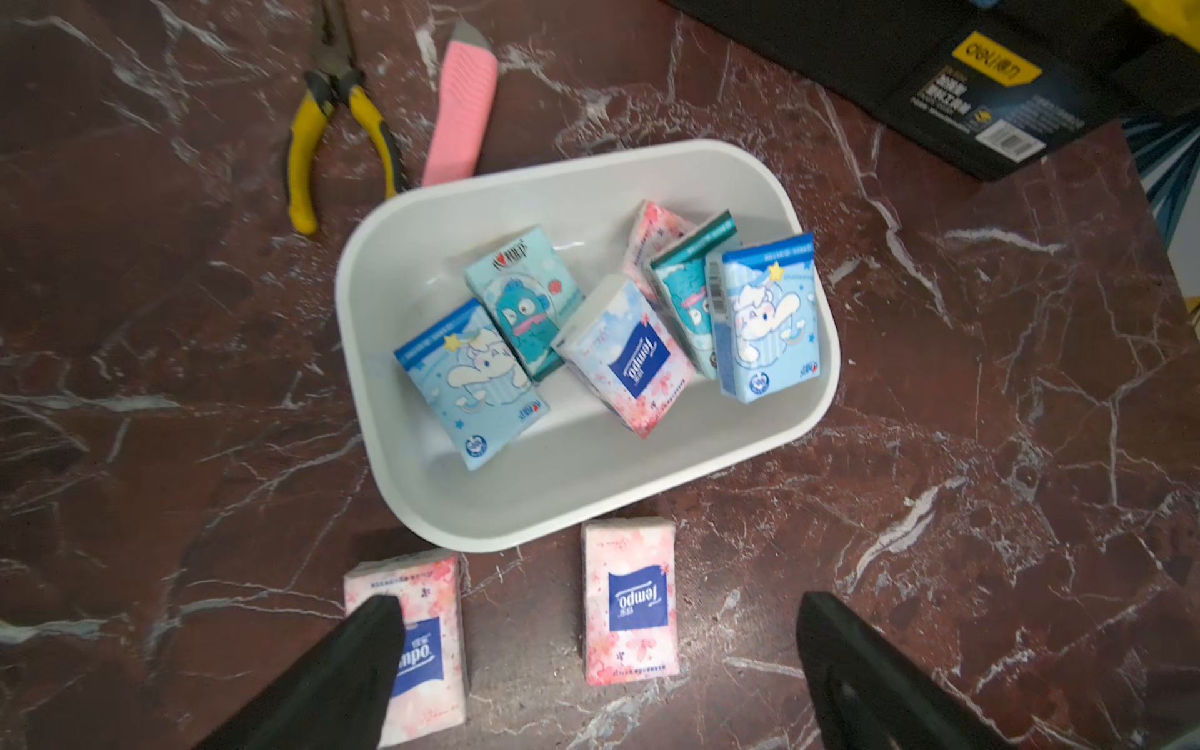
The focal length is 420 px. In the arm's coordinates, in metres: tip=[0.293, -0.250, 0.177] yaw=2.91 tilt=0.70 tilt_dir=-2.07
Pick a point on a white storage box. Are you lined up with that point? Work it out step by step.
White storage box: at (551, 479)
Going straight down, the gripper lands at: (550, 539)
Error right in the picture ≈ 0.006 m
Error up in the picture ≈ 0.024 m
Picture right, in the arm's axes = (cos(yaw), sin(yaw)) = (cos(2.91), sin(2.91)) = (-0.973, 0.230)
Picture up, in the arm's axes = (-sin(yaw), cos(yaw)) = (-0.230, -0.973)
Move = error right · picture right + error up · picture up = 0.006 · (-0.973, 0.230) + 0.024 · (-0.230, -0.973) = (-0.011, -0.022) m
Target = tip + move = (0.293, -0.250) + (-0.011, -0.022) = (0.282, -0.272) m
Distance to move = √((-0.011)² + (-0.022)²) = 0.025 m
Lined up (within 0.02 m)? 0.025 ≥ 0.02, so no
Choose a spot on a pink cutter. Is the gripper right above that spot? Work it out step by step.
Pink cutter: at (460, 110)
Going straight down, the gripper lands at: (550, 539)
Error right in the picture ≈ -0.057 m
Error up in the picture ≈ 0.239 m
Picture right, in the arm's axes = (cos(yaw), sin(yaw)) = (cos(2.91), sin(2.91)) = (-0.973, 0.230)
Picture up, in the arm's axes = (-sin(yaw), cos(yaw)) = (-0.230, -0.973)
Move = error right · picture right + error up · picture up = -0.057 · (-0.973, 0.230) + 0.239 · (-0.230, -0.973) = (0.000, -0.246) m
Target = tip + move = (0.293, -0.250) + (0.000, -0.246) = (0.293, -0.496) m
Distance to move = √(0.000² + (-0.246)²) = 0.246 m
Lined up (within 0.02 m)? 0.246 ≥ 0.02, so no
